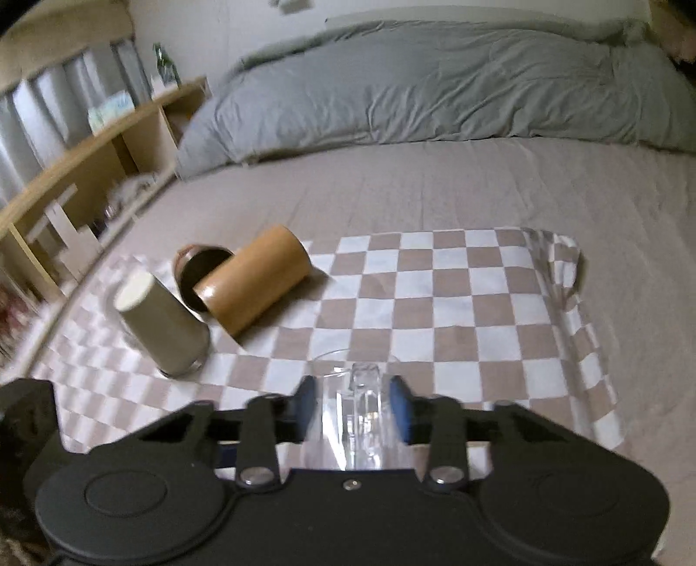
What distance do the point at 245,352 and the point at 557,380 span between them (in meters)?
0.296

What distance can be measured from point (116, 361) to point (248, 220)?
411 mm

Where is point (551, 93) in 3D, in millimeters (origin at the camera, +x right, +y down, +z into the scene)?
(545, -586, 642)

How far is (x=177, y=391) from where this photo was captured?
0.984ft

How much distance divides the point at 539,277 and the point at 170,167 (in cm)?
119.2

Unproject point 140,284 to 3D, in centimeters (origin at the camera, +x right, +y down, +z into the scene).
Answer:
(-21.4, -1.8, 26.9)

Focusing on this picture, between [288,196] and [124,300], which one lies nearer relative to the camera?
[124,300]

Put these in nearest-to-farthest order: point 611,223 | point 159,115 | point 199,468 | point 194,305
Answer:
point 199,468 → point 194,305 → point 611,223 → point 159,115

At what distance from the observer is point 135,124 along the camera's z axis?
2.781 feet

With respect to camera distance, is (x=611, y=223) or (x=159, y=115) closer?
(x=611, y=223)

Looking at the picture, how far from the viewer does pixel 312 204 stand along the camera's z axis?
64.8cm

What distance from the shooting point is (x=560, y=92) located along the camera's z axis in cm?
63.3

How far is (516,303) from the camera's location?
0.287 m

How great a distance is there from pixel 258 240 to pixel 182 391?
0.183 meters

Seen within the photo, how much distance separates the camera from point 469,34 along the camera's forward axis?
2.368 feet

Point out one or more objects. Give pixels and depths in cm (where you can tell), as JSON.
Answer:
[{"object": "clear glass mug", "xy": [355, 418]}, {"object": "rumpled grey duvet", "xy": [435, 87], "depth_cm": 71.7}, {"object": "cream cup", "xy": [165, 331], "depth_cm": 28.6}, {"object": "dark-lined cup", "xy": [200, 270], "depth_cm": 33.8}, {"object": "brown-and-white checkered cloth", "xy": [435, 305], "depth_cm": 30.9}, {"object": "tan cylindrical cup", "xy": [257, 283], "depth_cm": 31.4}]

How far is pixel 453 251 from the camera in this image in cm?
35.2

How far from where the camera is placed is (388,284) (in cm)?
34.1
